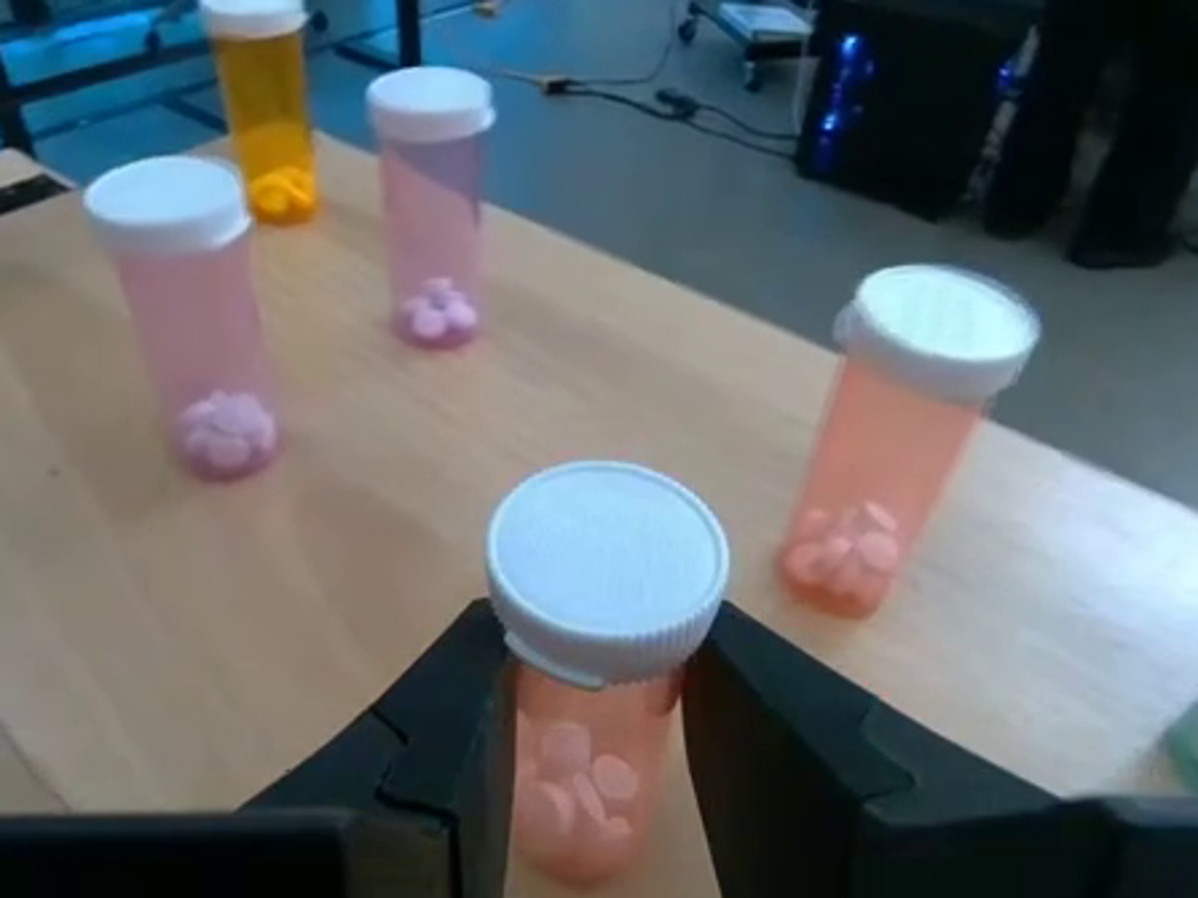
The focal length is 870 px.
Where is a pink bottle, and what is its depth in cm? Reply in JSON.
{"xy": [167, 210], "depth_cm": 14.8}
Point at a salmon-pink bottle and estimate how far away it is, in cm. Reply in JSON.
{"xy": [607, 550], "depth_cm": 9.1}
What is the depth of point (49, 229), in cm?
25.8
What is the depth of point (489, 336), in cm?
22.6
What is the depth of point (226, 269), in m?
0.156
